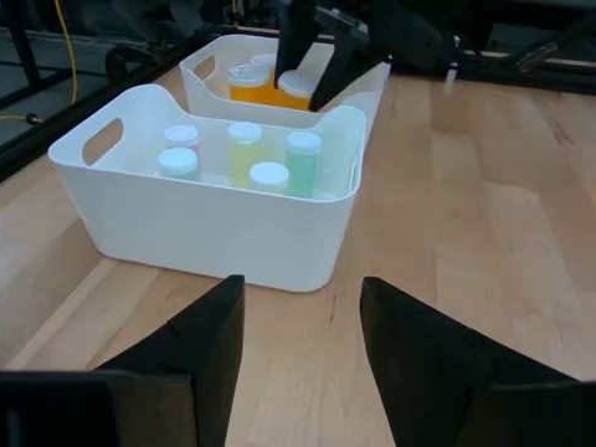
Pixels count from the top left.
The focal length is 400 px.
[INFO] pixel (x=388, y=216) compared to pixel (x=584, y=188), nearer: pixel (x=388, y=216)
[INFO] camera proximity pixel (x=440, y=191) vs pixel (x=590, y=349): pixel (x=590, y=349)
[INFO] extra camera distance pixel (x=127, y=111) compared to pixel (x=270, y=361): 0.085 m
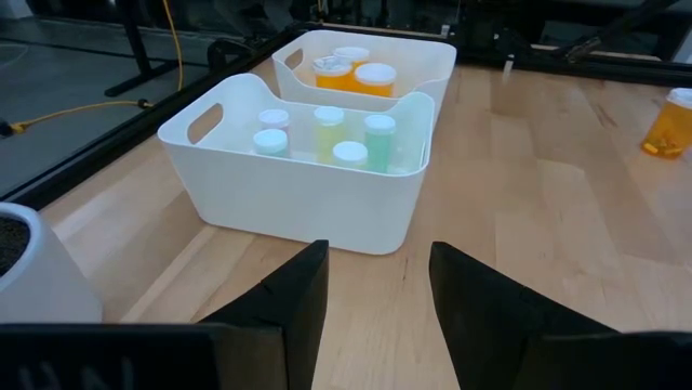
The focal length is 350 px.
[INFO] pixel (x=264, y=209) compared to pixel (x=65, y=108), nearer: pixel (x=264, y=209)
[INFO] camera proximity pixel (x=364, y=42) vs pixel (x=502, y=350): pixel (x=502, y=350)
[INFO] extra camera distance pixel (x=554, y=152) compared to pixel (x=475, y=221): 0.093 m
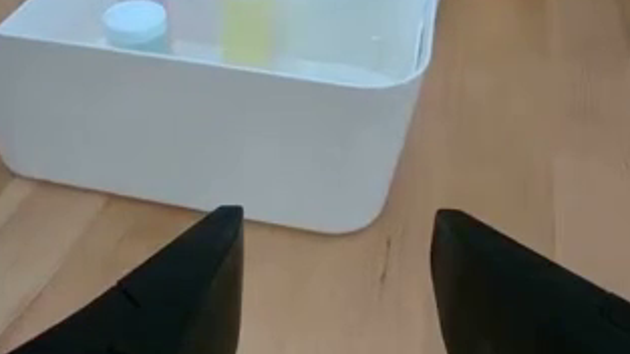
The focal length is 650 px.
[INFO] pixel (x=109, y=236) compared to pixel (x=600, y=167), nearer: pixel (x=109, y=236)
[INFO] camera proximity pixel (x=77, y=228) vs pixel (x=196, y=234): pixel (x=196, y=234)
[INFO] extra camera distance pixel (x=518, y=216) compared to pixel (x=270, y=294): 0.038 m
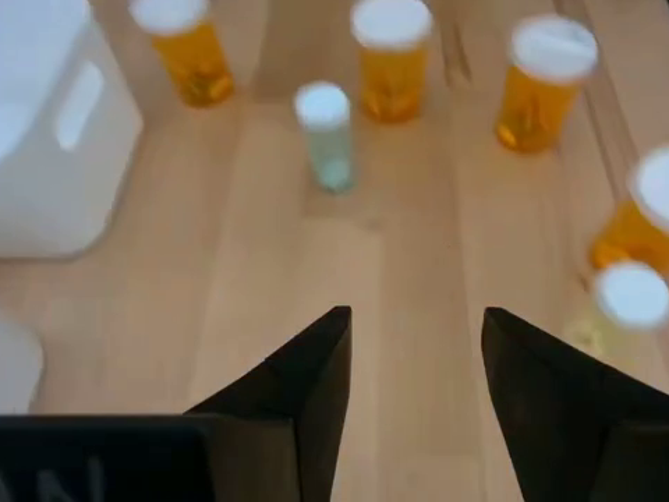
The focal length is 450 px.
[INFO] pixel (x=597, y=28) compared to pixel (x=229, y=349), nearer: pixel (x=229, y=349)
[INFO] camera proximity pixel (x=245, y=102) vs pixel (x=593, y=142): pixel (x=593, y=142)
